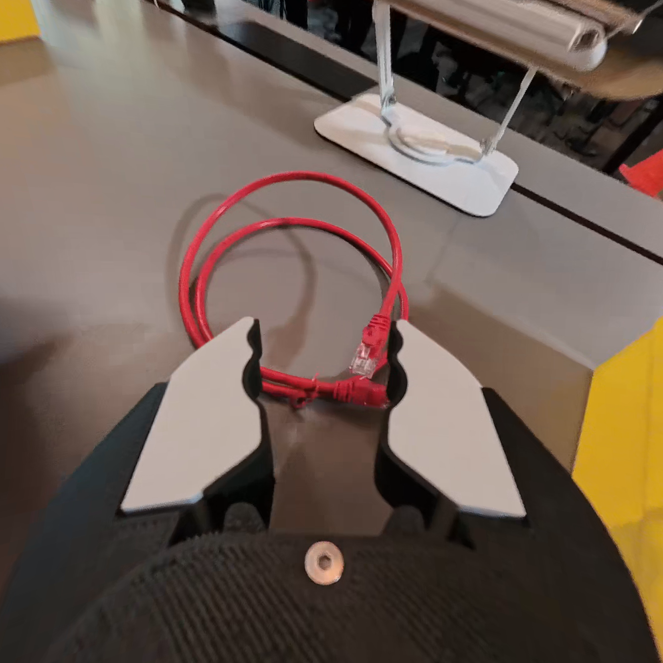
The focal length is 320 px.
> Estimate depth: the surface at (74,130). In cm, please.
28.1 centimeters
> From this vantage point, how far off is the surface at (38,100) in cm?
29.3 centimeters
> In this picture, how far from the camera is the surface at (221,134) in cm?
32.7 centimeters
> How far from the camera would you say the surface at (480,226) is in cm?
32.9 centimeters
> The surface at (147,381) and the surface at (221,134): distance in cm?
27.2 centimeters
